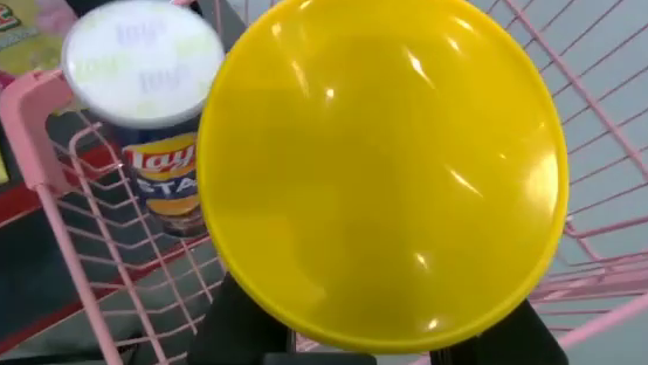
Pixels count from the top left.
* **dist the surface at (42, 0) to the white lid at pixel (142, 63):** 11.5 inches
